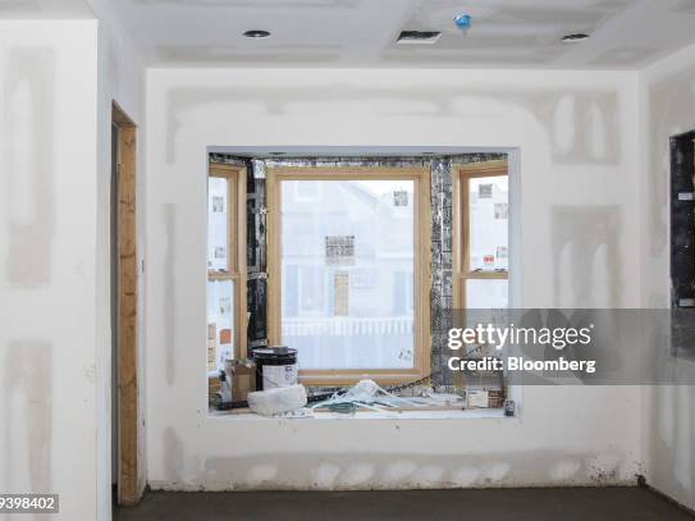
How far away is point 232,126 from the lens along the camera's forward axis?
4.55 meters

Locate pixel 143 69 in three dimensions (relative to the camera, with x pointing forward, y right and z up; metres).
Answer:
(4.42, -1.21, 1.14)

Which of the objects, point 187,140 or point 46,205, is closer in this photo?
point 46,205

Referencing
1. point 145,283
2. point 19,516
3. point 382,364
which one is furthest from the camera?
point 382,364

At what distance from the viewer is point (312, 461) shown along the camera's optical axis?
4534 millimetres

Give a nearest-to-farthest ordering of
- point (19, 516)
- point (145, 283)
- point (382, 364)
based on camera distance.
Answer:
point (19, 516) → point (145, 283) → point (382, 364)

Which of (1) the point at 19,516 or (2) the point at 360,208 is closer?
(1) the point at 19,516

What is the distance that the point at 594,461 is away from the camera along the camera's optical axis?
4588mm

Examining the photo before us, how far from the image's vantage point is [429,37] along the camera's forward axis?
3.91 meters

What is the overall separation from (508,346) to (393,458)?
1019 millimetres

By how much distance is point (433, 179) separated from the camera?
5.88m

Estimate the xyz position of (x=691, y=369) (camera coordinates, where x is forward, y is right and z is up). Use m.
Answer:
(4.06, 1.91, -0.60)

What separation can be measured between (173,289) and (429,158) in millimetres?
2384

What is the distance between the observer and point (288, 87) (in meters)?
4.55

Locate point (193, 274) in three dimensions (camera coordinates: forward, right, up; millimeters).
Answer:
(4532, -939, -86)

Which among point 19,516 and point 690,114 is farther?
point 690,114

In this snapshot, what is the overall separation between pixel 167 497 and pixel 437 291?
8.47 ft

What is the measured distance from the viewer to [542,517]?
4.01 meters

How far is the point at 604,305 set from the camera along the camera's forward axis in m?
4.62

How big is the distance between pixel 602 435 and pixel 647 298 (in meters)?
0.90

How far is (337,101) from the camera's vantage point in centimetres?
456

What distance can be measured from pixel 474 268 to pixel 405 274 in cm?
55

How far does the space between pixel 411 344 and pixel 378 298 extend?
17.9 inches
